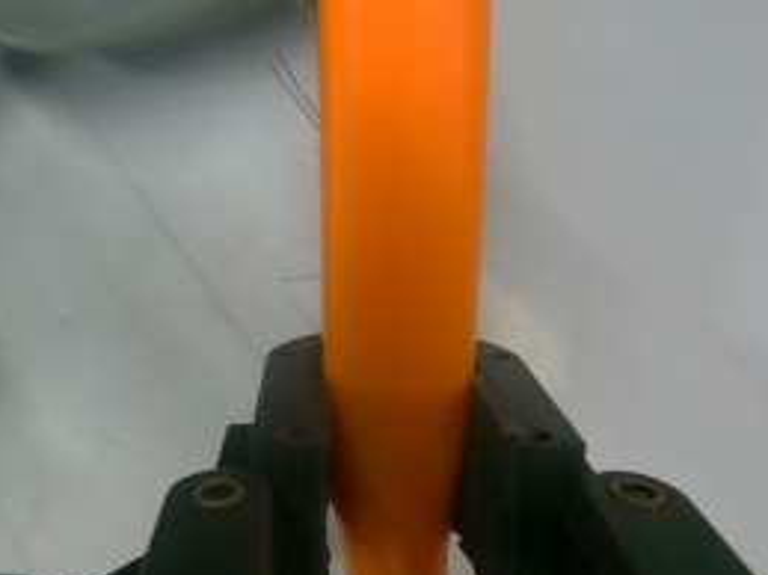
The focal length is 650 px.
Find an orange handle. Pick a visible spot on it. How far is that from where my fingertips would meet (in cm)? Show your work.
Where the fingertips would meet: at (381, 392), depth: about 11.2 cm
Orange handle: at (404, 48), depth: about 7.8 cm
Forward = object depth - fingertip depth = 7.8 - 11.2 = -3.4 cm
Right of the fingertips: about 0.0 cm
Down from the fingertips: about -4.4 cm
Straight-line distance = sqrt(forward^2 + right^2 + down^2) = sqrt((-3.4)^2 + 0.0^2 + (-4.4)^2) = 5.6 cm
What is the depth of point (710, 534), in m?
0.064
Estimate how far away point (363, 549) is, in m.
0.095
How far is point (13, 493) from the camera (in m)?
0.190
